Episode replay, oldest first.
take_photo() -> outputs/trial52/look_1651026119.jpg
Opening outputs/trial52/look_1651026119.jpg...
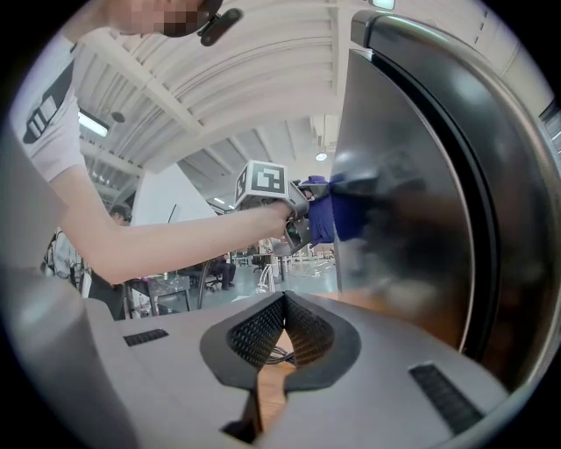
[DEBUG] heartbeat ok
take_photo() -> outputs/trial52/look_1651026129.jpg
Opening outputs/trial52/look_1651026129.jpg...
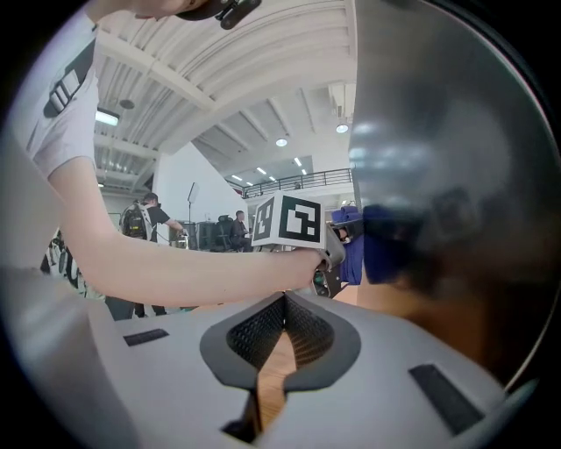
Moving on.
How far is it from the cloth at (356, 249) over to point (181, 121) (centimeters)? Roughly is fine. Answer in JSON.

{"estimate_cm": 286}

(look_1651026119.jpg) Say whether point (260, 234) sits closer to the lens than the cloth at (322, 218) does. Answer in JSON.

{"estimate": true}

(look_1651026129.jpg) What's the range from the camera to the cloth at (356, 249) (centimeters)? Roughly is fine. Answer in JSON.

{"estimate_cm": 23}

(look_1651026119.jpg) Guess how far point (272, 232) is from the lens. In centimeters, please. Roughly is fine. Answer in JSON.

{"estimate_cm": 22}

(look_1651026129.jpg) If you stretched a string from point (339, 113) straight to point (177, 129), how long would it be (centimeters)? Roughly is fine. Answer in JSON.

{"estimate_cm": 520}

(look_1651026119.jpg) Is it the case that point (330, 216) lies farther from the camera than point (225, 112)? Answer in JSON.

{"estimate": false}

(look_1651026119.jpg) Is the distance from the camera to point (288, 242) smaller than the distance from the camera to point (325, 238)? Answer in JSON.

{"estimate": true}

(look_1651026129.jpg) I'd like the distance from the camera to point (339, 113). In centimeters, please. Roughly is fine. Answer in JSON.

{"estimate_cm": 387}

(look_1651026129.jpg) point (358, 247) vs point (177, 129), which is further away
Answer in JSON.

{"estimate": "point (177, 129)"}

